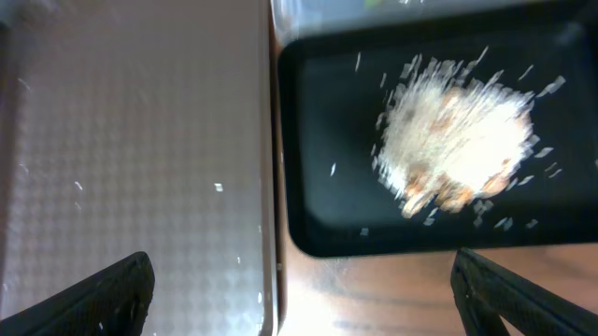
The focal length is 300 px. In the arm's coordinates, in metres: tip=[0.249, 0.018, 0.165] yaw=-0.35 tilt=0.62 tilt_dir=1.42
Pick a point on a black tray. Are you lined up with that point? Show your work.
Black tray: at (348, 222)
Where the gripper would land, going straight down: (325, 242)
Offset right in the image ~ 0.019 m
Offset up in the image ~ 0.017 m
Image right, in the arm's axes = (cos(yaw), sin(yaw)) = (cos(-0.35), sin(-0.35)) = (0.939, -0.343)
Image up, in the arm's axes = (-sin(yaw), cos(yaw)) = (0.343, 0.939)
Move = offset right * image right + offset up * image up = 0.019 * (0.939, -0.343) + 0.017 * (0.343, 0.939) = (0.024, 0.009) m
Goal = tip + move = (0.249, 0.018) + (0.024, 0.009) = (0.273, 0.027) m
Distance to move = sqrt(0.024**2 + 0.009**2) = 0.026 m
Lined up (within 0.02 m)? 0.026 >= 0.02, so no
